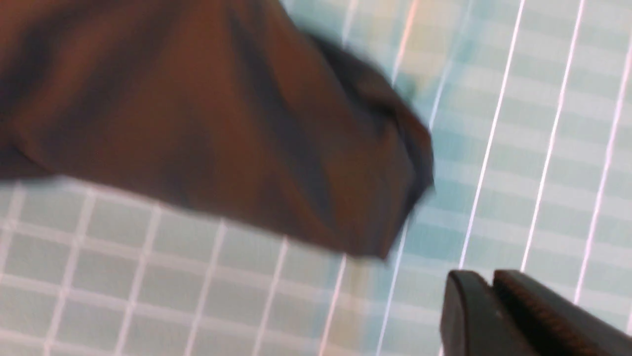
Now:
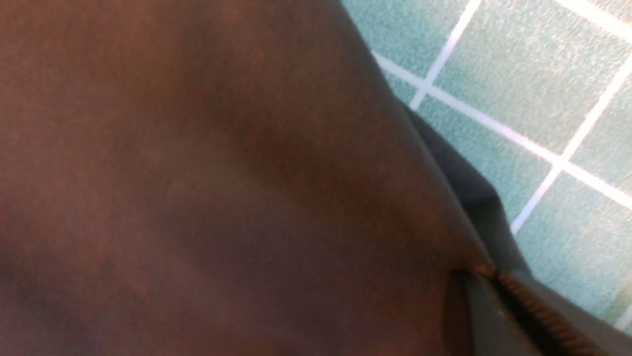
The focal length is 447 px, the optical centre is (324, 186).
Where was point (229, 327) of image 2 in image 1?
[210, 169]
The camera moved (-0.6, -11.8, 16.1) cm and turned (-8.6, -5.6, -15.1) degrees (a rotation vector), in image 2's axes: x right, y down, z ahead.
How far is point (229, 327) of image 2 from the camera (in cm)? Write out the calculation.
In image 1: (210, 169)
Lens distortion: small
Without the rotation = (210, 169) rotated by (8.6, 5.6, 15.1) degrees = (270, 79)
Parallax in y = 79 − 327 = -248 px
Pixels from centre = 79 − 186 = -107 px
Depth = (focal length × move down − pixels from centre × move ahead) ÷ parallax = (447 × (-11.8) − (-107) × 16.1) ÷ (-248) = (-5274.6 − (-1722.7)) ÷ (-248) = -3551.9 ÷ (-248) = 14.3 cm
